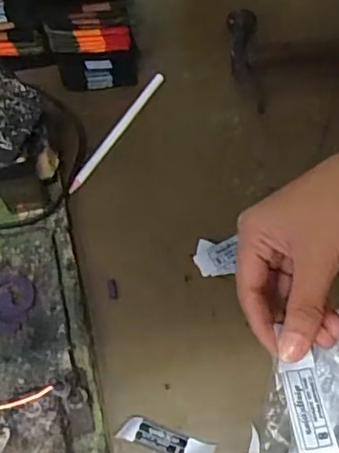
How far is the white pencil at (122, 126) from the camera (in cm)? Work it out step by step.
Edge pixels: (162, 74), (69, 192)
Physical size parallel to the image plane ≈ 15.4 cm
Size in pixels = √((162 - 69)² + (192 - 74)²) = 150 px
Focal length ≈ 560 px
Depth = focal length × physical size / size in pixels = 560 × 15.4 / 150 = 57.5 cm
